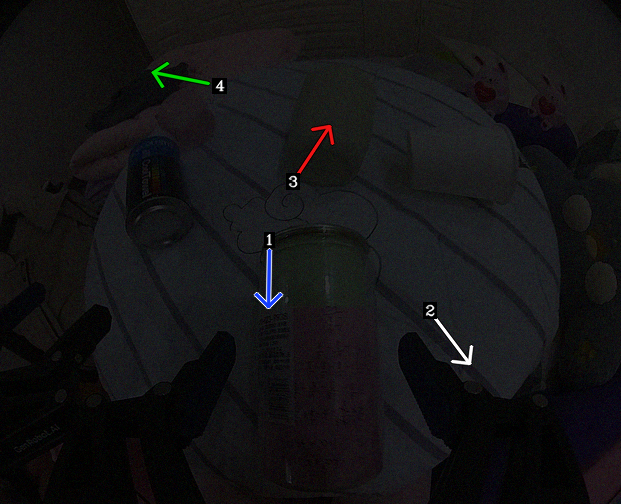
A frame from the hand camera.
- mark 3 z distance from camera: 185 mm
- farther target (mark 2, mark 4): Mark 4
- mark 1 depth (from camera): 128 mm
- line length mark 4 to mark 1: 1308 mm
